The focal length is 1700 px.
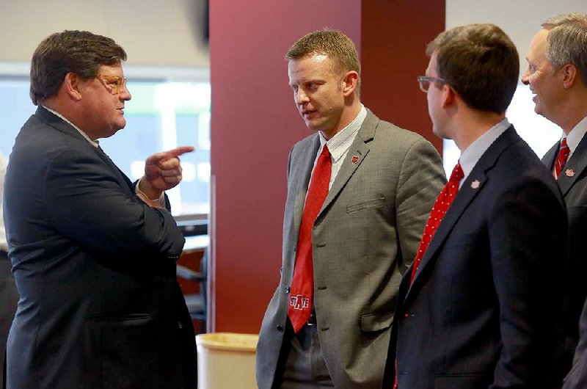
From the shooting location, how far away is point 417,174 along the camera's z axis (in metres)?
4.64

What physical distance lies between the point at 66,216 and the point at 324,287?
73cm

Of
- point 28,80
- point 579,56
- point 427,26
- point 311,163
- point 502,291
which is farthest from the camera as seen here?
point 28,80

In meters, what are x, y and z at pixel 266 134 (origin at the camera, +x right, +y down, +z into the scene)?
(-0.11, -0.25, 7.18)

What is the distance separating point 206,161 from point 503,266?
1322 cm

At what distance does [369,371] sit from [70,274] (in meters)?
0.86

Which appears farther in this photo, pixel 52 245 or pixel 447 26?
pixel 447 26

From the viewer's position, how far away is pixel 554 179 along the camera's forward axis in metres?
3.28

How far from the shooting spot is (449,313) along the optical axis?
3.34m

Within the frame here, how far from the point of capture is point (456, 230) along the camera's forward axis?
11.0 ft

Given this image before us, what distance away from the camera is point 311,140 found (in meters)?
5.17

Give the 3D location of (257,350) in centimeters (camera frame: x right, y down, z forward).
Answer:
(-10, 46, 500)

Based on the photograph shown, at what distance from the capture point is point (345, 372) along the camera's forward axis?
14.8 ft

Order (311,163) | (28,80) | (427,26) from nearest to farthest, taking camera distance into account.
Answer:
1. (311,163)
2. (427,26)
3. (28,80)

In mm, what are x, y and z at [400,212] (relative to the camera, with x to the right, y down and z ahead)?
(287, 48, 4590)

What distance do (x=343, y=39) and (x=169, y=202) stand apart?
1.00 meters

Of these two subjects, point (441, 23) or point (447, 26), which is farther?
point (447, 26)

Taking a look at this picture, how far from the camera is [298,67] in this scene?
480 centimetres

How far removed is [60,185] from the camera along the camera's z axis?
181 inches

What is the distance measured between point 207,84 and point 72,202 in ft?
37.6

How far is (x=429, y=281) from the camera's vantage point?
346 cm

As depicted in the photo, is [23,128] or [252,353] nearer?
[23,128]

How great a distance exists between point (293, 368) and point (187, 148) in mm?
864
